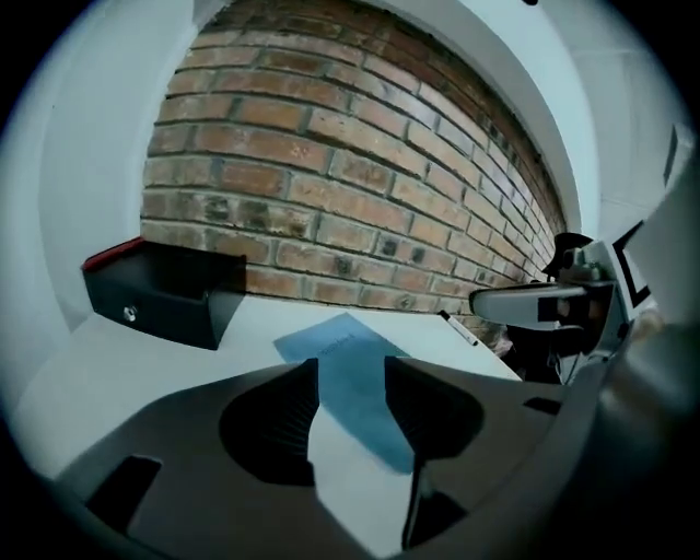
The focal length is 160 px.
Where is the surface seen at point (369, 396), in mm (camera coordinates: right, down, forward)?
(21, 144, 175)

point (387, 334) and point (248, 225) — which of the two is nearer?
point (248, 225)

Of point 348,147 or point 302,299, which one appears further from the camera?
point 302,299

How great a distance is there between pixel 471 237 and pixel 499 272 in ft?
0.82

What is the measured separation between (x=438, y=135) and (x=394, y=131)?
109 millimetres

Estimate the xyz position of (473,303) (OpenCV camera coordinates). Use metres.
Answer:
(0.117, 0.025, 0.138)

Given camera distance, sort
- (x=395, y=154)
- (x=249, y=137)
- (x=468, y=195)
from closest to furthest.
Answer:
(x=249, y=137), (x=395, y=154), (x=468, y=195)

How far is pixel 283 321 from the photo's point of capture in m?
0.26

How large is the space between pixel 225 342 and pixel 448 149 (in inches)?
21.18

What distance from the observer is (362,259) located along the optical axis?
1.073 ft

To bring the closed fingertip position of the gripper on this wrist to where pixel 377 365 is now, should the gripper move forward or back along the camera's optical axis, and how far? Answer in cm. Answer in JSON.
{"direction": "forward", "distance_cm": 11.6}

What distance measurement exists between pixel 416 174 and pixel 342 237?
0.20 meters

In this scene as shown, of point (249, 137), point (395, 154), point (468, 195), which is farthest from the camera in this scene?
point (468, 195)

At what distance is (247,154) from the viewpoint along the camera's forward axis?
202mm

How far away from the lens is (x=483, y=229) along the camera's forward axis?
1.273 feet

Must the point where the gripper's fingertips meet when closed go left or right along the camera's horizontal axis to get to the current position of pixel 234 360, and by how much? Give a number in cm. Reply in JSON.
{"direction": "left", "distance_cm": 14.9}

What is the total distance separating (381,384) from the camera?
0.20m

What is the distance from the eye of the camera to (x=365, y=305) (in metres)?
0.37

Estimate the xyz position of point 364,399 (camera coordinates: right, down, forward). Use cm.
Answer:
(1.5, 14.5, 16.9)

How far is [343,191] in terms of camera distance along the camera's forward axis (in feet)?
0.88

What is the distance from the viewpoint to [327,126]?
8.50 inches

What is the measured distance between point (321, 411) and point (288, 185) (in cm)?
31.6

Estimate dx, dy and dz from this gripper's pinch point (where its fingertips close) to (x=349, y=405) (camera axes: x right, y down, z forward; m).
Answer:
(-0.011, 0.090, 0.049)

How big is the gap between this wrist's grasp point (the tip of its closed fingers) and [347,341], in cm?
15.8

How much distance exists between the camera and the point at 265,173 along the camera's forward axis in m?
0.22

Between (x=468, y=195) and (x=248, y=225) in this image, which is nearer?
(x=248, y=225)

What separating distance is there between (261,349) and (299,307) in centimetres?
12.1
